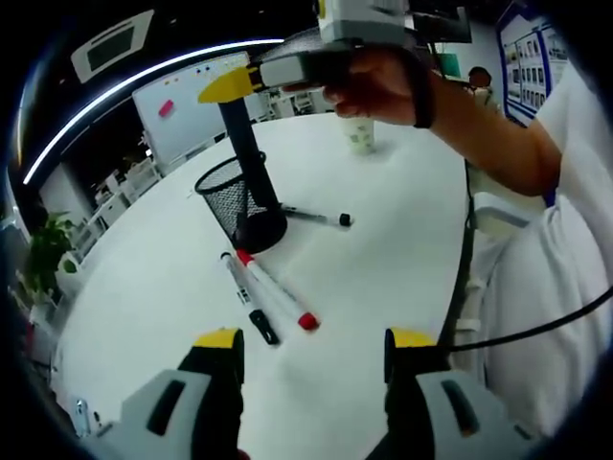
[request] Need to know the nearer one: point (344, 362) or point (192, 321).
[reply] Looks like point (344, 362).
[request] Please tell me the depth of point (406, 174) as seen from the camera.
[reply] Estimated at 29.4cm.
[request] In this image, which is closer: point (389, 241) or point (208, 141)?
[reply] That would be point (389, 241).
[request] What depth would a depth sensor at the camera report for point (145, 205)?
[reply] 58.7cm, roughly.
